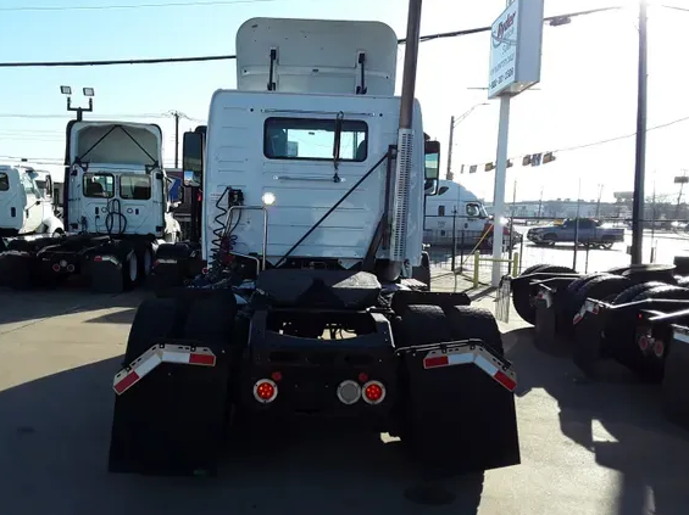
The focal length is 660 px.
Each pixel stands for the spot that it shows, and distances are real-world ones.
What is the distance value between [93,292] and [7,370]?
6.98 meters

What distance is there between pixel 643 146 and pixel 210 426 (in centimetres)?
1385

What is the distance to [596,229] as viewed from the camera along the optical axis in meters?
37.6

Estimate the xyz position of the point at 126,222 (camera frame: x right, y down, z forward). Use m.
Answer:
(-5.26, -0.85, 15.66)

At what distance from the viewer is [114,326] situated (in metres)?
9.67

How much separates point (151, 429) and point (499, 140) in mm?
13145

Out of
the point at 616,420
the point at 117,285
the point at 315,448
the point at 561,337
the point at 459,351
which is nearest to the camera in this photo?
the point at 459,351

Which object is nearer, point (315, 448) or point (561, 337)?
point (315, 448)

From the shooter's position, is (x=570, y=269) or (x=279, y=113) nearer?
(x=279, y=113)

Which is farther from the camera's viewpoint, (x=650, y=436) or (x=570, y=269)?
(x=570, y=269)

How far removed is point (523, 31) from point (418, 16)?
995 cm

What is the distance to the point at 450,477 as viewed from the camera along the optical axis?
4321mm

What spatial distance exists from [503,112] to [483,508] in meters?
13.2

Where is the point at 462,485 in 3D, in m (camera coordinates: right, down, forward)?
(0.76, 1.47, 4.25)

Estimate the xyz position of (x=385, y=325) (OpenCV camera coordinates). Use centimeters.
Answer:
(26, 43, 418)

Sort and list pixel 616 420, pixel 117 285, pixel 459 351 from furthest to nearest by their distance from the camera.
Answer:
pixel 117 285, pixel 616 420, pixel 459 351

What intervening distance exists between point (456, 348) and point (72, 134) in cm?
1336

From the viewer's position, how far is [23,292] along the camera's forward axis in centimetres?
1329

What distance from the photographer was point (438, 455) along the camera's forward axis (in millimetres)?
3961

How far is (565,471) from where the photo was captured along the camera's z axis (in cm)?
459

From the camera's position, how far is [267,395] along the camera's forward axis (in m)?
3.91

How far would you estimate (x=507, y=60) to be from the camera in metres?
14.9

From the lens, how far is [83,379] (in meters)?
6.57
